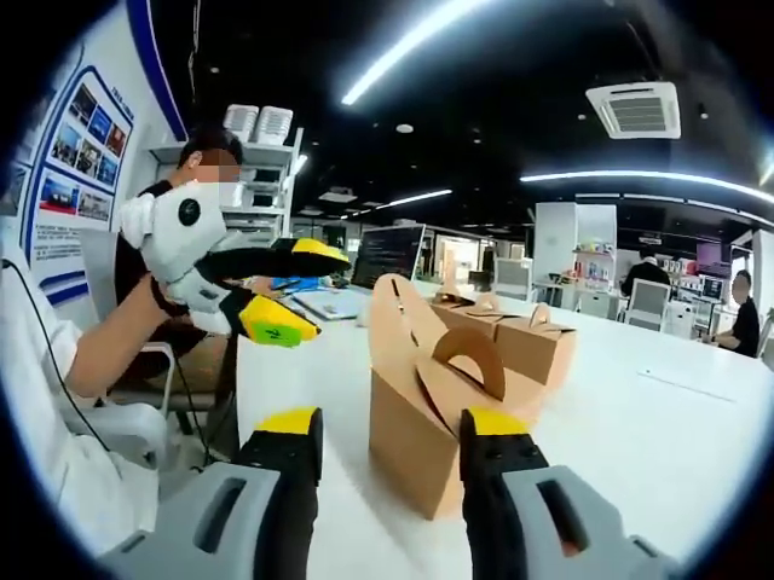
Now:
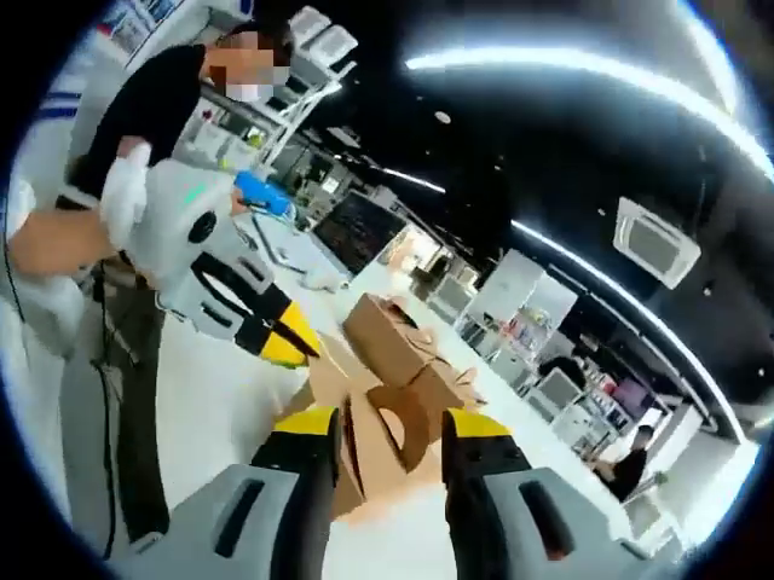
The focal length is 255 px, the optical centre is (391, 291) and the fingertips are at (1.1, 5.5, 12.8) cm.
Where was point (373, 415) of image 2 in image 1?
[444, 369]
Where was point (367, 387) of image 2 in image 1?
[432, 350]
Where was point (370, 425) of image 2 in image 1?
[443, 377]
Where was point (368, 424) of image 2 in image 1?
[440, 377]
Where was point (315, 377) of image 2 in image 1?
[379, 365]
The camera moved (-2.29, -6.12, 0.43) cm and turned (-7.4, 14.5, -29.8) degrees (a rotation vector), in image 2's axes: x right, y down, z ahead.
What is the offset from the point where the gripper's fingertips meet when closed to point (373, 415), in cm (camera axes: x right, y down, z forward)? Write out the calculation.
In image 1: (444, 369)
Lens distortion: too large to triangulate
Depth ≈ 17.3 cm
Right of the camera ≈ -1.3 cm
Down from the camera ≈ 9.3 cm
Offset = (right, down, depth) - fingertips = (-1.3, 9.3, 17.3) - (1.1, 5.5, 12.8) = (-2.4, 3.8, 4.5) cm
Between the fingers? no
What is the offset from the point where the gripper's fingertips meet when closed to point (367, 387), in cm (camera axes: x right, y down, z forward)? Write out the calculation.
In image 1: (432, 350)
Lens distortion: small
With the camera's turn undone = (432, 350) rotated by (7.4, -14.5, 29.8) degrees = (344, 313)
Shift in y = 313 - 387 = -74 px
Pixels from centre = 313 - 291 = 22 px
Depth = (focal length * move down - pixels from centre * move ahead) / shift = (255 * (-6.12) - 22 * 0.43) / (-74) = (-1560.6 - 9.46) / (-74) = -1570.06 / (-74) = 21.2 cm
Right of the camera ≈ -2.1 cm
Down from the camera ≈ 8.4 cm
Offset = (right, down, depth) - fingertips = (-2.1, 8.4, 21.2) - (1.1, 5.5, 12.8) = (-3.2, 2.9, 8.4) cm
Between the fingers? no
